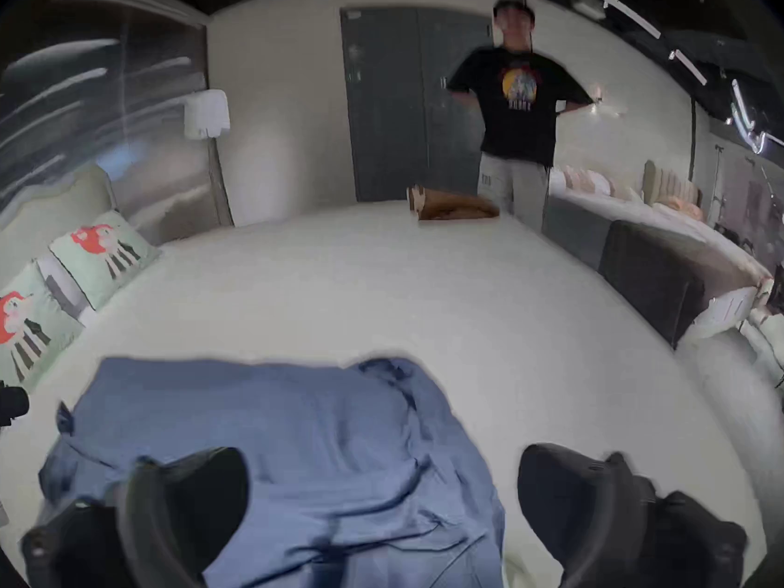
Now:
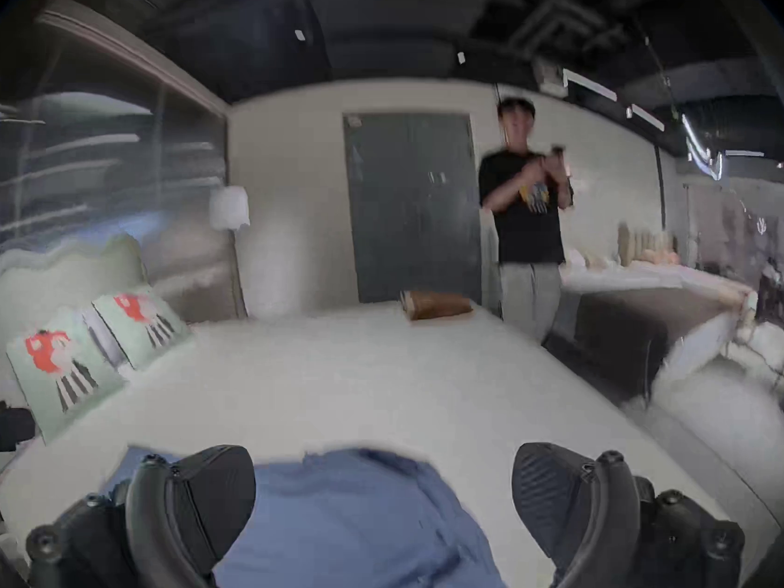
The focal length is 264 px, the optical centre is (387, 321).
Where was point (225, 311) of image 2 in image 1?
[206, 223]
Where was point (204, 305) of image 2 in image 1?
[183, 222]
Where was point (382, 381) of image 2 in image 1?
[379, 299]
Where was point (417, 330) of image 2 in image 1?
[428, 232]
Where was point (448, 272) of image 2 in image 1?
[458, 180]
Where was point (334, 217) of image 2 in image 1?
[329, 117]
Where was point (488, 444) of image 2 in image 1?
[550, 421]
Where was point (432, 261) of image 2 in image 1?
[440, 167]
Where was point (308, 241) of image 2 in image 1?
[300, 144]
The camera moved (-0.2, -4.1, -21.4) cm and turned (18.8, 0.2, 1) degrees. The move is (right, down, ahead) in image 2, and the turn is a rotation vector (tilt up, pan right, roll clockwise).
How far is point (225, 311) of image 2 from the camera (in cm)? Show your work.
Same point in image 1: (206, 223)
Lens distortion: too large to triangulate
Depth ≈ 237.8 cm
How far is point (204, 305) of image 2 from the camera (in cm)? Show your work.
Same point in image 1: (183, 222)
Lens distortion: too large to triangulate
Depth ≈ 202.7 cm
